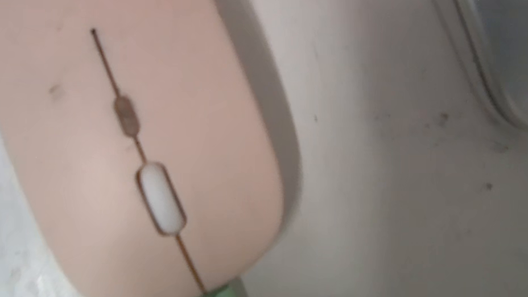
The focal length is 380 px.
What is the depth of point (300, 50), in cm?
10.9
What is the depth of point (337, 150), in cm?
10.5
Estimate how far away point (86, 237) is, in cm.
8.2
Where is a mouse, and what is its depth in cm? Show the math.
Location: (122, 99)
Edge pixels: (3, 140), (233, 44)
Span in pixels = √((233 − 3)² + (140 − 44)²) = 249 px
True span ≈ 5.4 cm
Depth = focal length × true span / span in pixels = 380 × 5.4 / 249 = 8.2 cm
